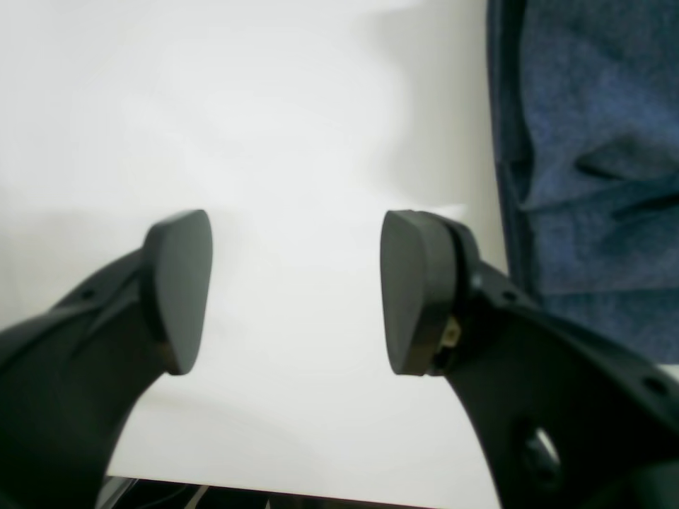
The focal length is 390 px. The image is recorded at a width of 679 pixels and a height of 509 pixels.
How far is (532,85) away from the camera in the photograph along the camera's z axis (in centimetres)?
16.7

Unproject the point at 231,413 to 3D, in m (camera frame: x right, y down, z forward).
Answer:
(-0.071, 0.105, 0.246)

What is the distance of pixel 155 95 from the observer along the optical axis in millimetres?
216

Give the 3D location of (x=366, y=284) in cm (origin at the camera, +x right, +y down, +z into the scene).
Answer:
(1.4, 1.6, 20.4)

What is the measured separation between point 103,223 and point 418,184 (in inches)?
7.99

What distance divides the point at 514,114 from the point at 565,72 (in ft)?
0.076

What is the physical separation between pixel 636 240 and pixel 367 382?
14.0 cm

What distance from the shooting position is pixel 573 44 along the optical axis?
0.161 meters

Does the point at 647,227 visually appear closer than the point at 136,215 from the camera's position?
Yes

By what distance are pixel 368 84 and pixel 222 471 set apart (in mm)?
261

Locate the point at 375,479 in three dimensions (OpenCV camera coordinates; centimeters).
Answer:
(2.1, 13.2, 22.6)

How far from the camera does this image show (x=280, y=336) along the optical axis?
0.224 m

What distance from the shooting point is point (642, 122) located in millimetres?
160

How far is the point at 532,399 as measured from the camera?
70mm

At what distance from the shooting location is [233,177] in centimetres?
21.3

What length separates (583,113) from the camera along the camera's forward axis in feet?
0.542

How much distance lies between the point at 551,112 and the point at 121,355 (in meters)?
0.180

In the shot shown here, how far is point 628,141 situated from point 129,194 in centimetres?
25.9

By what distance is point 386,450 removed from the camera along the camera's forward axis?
220 mm
